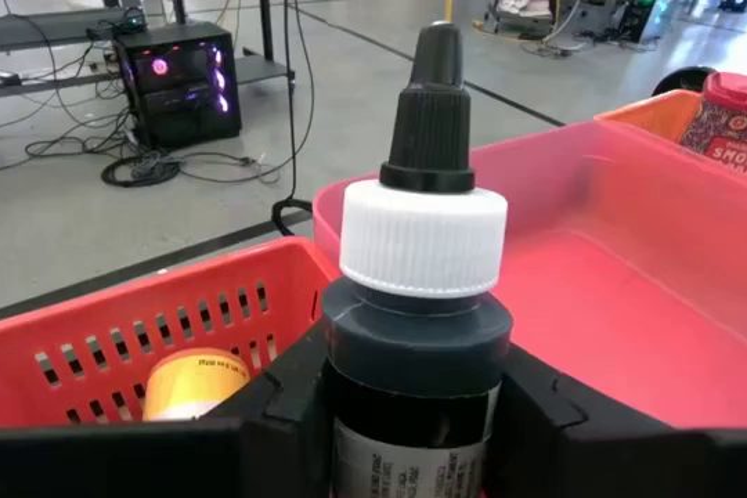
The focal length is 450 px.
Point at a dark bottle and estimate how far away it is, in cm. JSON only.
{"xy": [419, 324], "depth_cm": 7.2}
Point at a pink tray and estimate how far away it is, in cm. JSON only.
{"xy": [643, 289], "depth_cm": 23.2}
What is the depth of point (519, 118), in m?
2.527
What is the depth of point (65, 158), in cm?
193.8
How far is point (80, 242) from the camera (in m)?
1.509
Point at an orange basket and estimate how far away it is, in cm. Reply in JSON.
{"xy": [50, 367], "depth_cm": 13.7}
